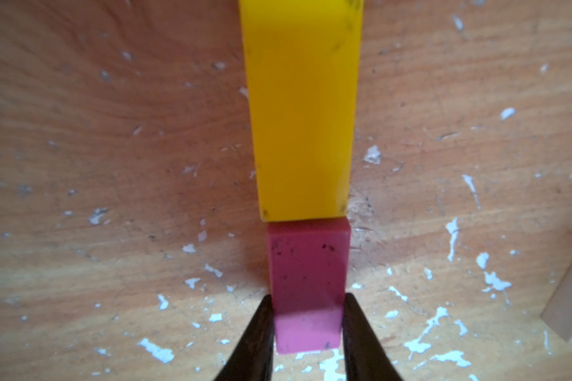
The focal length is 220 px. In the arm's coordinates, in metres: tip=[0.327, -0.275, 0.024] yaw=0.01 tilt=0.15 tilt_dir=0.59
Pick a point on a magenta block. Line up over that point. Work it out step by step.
Magenta block: at (308, 282)
Where the gripper would land: (308, 304)
Error right in the image ≈ -0.002 m
Error up in the image ≈ 0.021 m
Image right, in the arm's axes = (cos(yaw), sin(yaw)) = (cos(0.01), sin(0.01)) = (1.000, 0.010)
Image up, in the arm's axes = (-sin(yaw), cos(yaw)) = (-0.010, 1.000)
Move = error right × image right + error up × image up = -0.002 × (1.000, 0.010) + 0.021 × (-0.010, 1.000) = (-0.002, 0.021) m
Goal = tip + move = (0.327, -0.275) + (-0.002, 0.021) = (0.325, -0.254) m
Length of the move = √((-0.002)² + 0.021²) = 0.021 m
Lined up before the move (within 0.02 m)? 0.021 ≥ 0.02, so no
